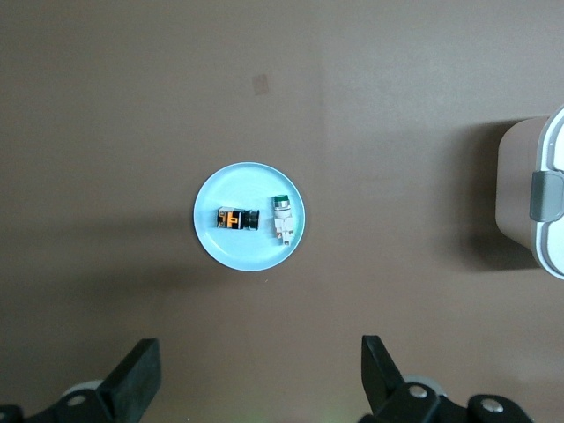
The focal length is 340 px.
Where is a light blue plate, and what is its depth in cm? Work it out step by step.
Position in the image: (251, 180)
Opposite edges: (194, 216), (304, 216)
Apparent size = 304 - 194 = 110 px
Physical size ~ 18.4 cm
Depth = focal length * physical size / apparent size = 340 * 18.4 / 110 = 56.9 cm
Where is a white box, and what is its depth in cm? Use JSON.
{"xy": [551, 203], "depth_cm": 42.1}
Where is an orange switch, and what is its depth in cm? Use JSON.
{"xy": [236, 219], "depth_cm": 55.3}
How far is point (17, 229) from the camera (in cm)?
58.9
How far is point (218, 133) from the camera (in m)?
0.557
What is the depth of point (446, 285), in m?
0.606
